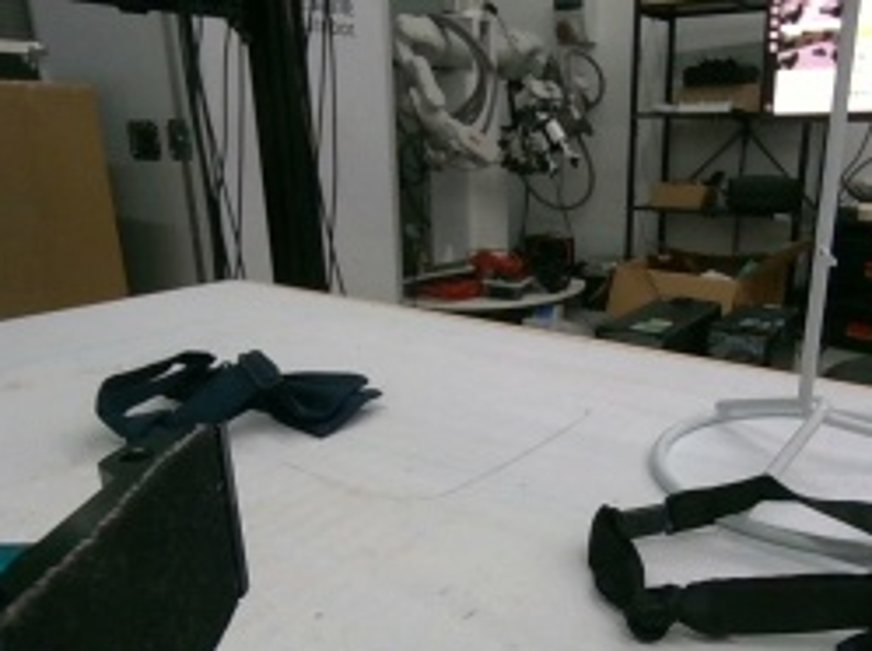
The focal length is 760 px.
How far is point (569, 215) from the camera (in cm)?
362.1
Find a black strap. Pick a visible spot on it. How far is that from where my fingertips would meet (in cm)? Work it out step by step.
Where the fingertips would meet: at (575, 463), depth ≈ 11.2 cm
Black strap: at (218, 390), depth ≈ 36.2 cm
Forward = object depth − fingertip depth = 36.2 − 11.2 = 25.0 cm
Right of the fingertips ≈ -15.0 cm
Down from the fingertips ≈ -2.0 cm
Straight-line distance = √(forward² + right² + down²) = √(25.0² + (-15.0)² + (-2.0)²) = 29.2 cm
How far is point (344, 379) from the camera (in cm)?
37.9
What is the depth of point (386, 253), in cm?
267.3
